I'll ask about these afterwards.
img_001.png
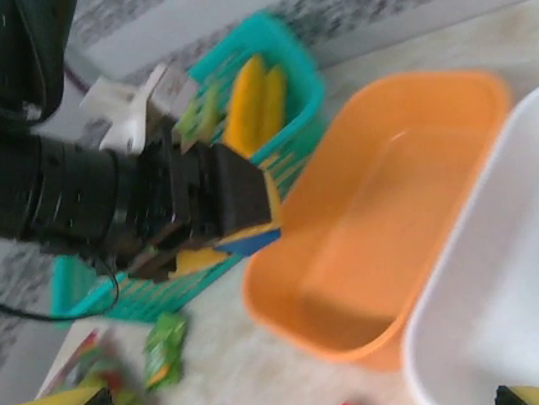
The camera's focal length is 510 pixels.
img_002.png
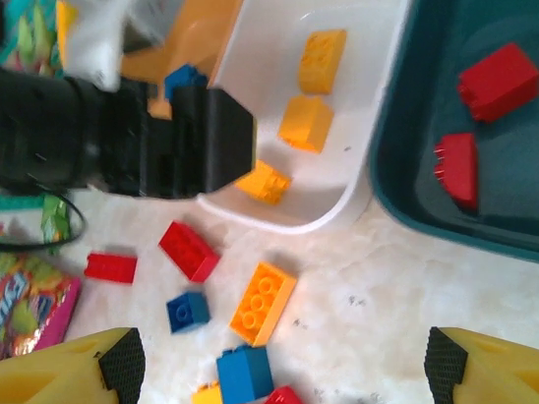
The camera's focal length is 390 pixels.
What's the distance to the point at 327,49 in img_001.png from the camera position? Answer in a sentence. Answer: The distance from the camera to the point at 327,49 in img_001.png comes out to 628 mm.
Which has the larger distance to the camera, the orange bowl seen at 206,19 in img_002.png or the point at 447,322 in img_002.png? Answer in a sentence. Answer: Seen from the camera, of the orange bowl seen at 206,19 in img_002.png and the point at 447,322 in img_002.png the further one is the orange bowl seen at 206,19 in img_002.png.
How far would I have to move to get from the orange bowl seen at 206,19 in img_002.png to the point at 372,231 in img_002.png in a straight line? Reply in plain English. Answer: Straight-line distance, the orange bowl seen at 206,19 in img_002.png to the point at 372,231 in img_002.png: 338 mm.
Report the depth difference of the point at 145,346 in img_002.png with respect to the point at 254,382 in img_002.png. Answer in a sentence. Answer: With the point at 254,382 in img_002.png set to zero depth, the point at 145,346 in img_002.png sits at 105 mm.
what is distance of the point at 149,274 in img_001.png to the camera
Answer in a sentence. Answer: The distance between the lens and the point at 149,274 in img_001.png is 309 mm.
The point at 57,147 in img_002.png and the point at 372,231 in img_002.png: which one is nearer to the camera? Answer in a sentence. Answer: Comparing the point at 57,147 in img_002.png with the point at 372,231 in img_002.png, the nearer to the camera is the point at 57,147 in img_002.png.
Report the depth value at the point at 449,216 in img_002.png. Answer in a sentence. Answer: The distance between the lens and the point at 449,216 in img_002.png is 281 mm.
